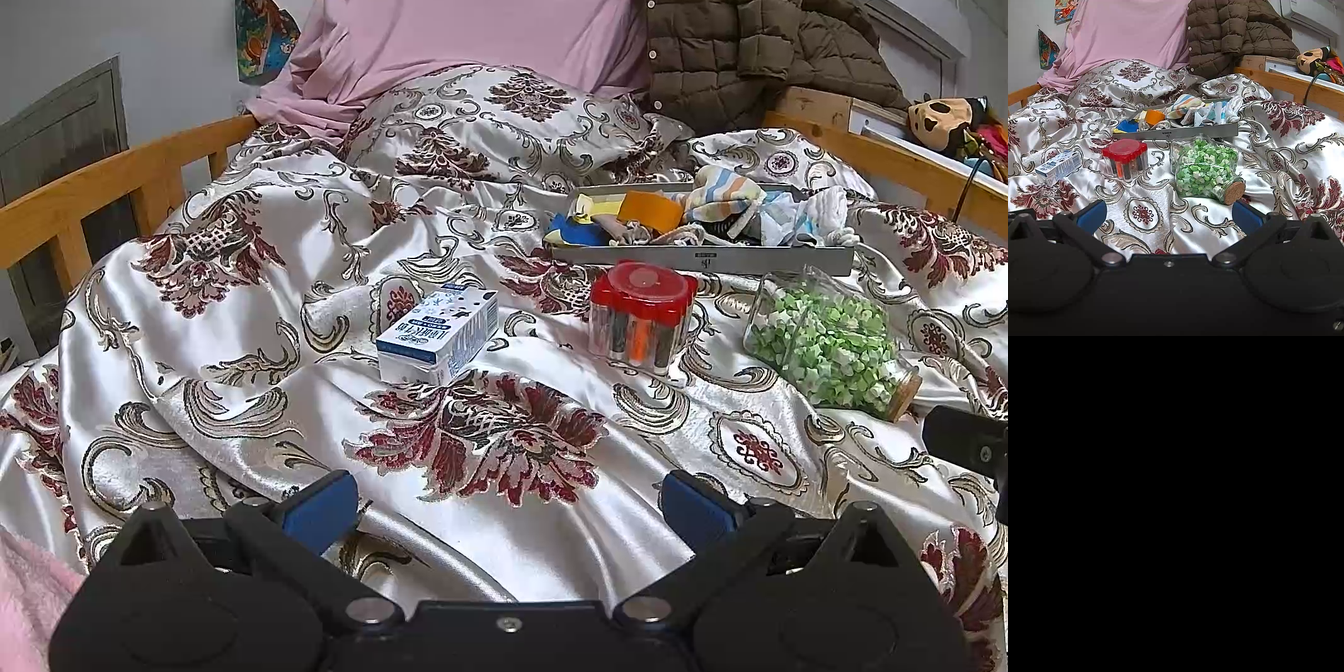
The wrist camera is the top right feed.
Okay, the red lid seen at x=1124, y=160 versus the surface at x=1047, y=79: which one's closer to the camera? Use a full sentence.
The red lid seen at x=1124, y=160 and the surface at x=1047, y=79 differ in depth, and the closer of them is the red lid seen at x=1124, y=160.
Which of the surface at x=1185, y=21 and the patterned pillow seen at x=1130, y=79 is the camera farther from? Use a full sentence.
Between the surface at x=1185, y=21 and the patterned pillow seen at x=1130, y=79, the more distant from the lens is the surface at x=1185, y=21.
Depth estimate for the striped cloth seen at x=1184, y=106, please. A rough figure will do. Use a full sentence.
The camera is separated from the striped cloth seen at x=1184, y=106 by 510 mm.
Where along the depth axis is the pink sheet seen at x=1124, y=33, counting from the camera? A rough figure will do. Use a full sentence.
The estimated depth of the pink sheet seen at x=1124, y=33 from the camera is 1096 mm.
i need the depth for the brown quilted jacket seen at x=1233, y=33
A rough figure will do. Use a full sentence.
Along the camera's viewing axis, the brown quilted jacket seen at x=1233, y=33 is 762 mm out.
